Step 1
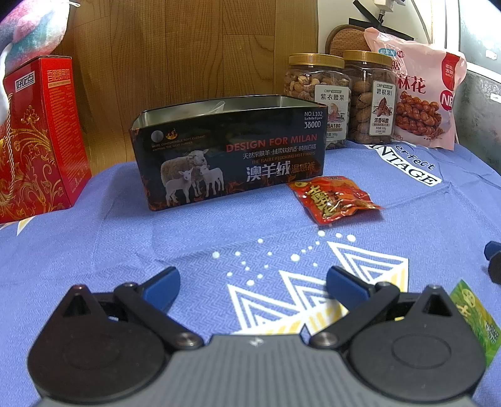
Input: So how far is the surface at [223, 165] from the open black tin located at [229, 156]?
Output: 0.9 centimeters
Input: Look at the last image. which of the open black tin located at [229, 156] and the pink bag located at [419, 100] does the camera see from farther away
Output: the pink bag
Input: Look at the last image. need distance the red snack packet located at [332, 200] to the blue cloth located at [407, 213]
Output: 8.5 centimeters
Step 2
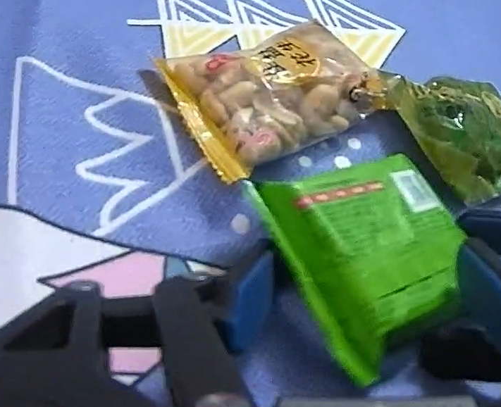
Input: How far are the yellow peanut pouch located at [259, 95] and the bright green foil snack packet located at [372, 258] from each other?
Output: 7.2 centimeters
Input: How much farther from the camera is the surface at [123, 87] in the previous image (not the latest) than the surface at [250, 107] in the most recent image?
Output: 9.5 centimeters
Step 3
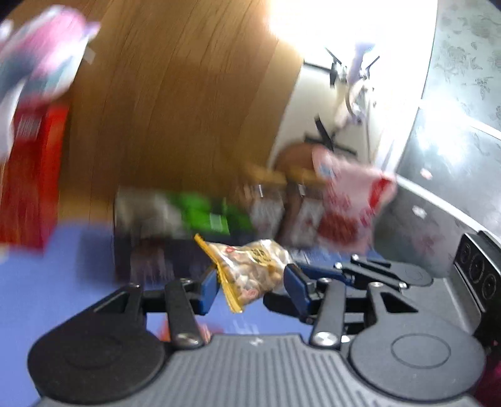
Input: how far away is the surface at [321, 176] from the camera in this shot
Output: 48.6 centimeters
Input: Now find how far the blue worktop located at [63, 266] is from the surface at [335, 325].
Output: 32.1 centimeters
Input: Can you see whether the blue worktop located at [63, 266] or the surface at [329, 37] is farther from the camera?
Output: the surface at [329, 37]
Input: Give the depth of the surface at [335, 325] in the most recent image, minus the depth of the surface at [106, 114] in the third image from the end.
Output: -22.7 centimeters
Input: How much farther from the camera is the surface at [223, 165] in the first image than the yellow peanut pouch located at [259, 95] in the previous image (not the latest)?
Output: 2.9 centimeters
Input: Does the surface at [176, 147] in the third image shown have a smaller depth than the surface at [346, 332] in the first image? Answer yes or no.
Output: no
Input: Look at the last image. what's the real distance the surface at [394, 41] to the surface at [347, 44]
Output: 33.5 centimeters
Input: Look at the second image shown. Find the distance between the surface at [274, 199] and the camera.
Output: 15.7 centimeters
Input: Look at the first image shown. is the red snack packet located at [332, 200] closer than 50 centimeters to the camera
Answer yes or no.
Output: yes
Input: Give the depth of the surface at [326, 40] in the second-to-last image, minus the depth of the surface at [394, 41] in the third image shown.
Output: -28.7 centimeters
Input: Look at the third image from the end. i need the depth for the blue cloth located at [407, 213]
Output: 20.0 centimeters
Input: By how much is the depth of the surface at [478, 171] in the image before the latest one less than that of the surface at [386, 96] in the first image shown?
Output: 10.6 centimeters
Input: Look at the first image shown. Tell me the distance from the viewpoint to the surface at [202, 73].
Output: 31.4 centimeters
